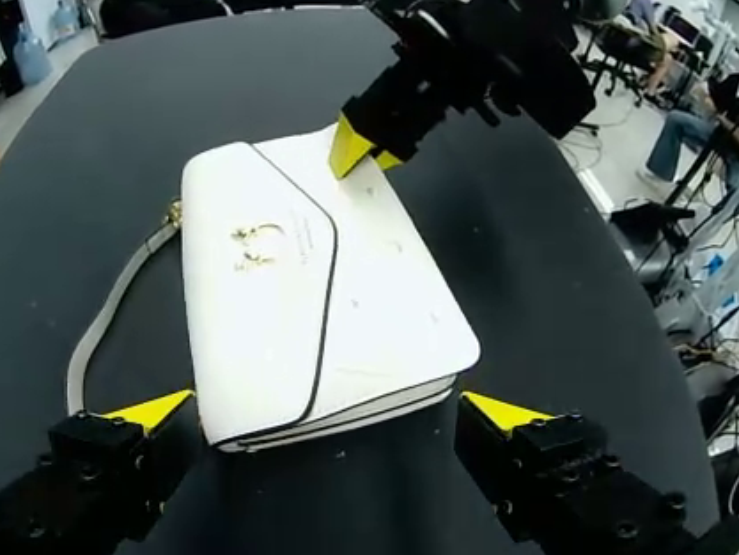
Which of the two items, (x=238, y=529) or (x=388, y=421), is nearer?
(x=238, y=529)

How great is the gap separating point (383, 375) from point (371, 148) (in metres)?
0.141

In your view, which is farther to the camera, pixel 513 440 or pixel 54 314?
pixel 54 314

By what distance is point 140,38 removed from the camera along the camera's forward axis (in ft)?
1.636

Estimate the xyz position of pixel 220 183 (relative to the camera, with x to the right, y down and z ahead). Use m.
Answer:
(-0.096, -0.062, 0.226)

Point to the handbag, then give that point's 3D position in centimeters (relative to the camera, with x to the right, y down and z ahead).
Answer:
(328, 293), at (-2.0, 0.8, 18.8)

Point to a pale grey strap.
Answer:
(89, 336)

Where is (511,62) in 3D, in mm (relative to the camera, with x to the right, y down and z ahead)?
(70, -100, 148)

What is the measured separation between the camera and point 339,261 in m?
0.200

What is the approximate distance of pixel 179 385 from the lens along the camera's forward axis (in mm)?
200

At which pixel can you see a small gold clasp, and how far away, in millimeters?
(259,242), 201 millimeters

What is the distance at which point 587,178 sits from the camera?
5.473 feet

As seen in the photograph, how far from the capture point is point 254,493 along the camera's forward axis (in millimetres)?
174

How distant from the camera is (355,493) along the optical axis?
182 millimetres

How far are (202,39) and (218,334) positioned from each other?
1.812ft

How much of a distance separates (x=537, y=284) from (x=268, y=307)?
204 millimetres

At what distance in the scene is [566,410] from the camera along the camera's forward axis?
0.220 metres

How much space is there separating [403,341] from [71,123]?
48.2 cm

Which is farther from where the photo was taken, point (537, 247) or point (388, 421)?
point (537, 247)

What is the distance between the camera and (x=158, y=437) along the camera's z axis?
7.7cm
